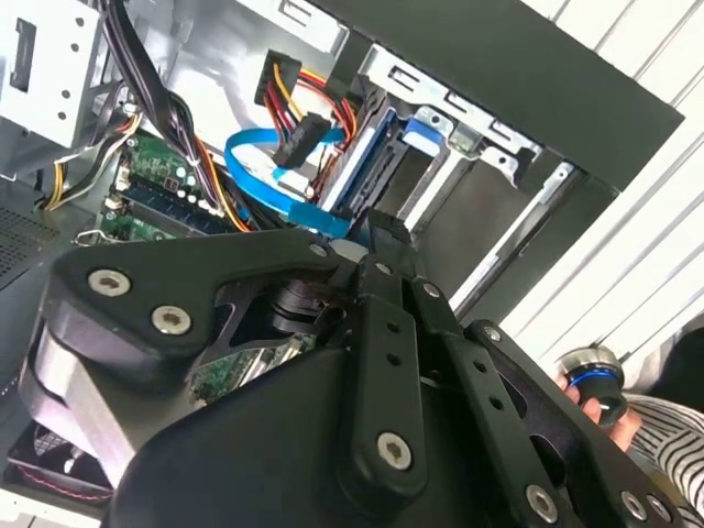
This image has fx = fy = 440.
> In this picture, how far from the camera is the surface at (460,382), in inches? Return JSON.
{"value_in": 3.5}
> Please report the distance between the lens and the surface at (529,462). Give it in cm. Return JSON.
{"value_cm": 7.4}
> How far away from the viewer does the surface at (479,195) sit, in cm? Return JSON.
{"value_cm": 29.6}
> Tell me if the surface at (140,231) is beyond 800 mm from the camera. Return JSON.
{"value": false}
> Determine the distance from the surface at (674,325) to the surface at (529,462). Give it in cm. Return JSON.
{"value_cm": 46.3}
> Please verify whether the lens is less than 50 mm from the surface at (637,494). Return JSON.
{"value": false}
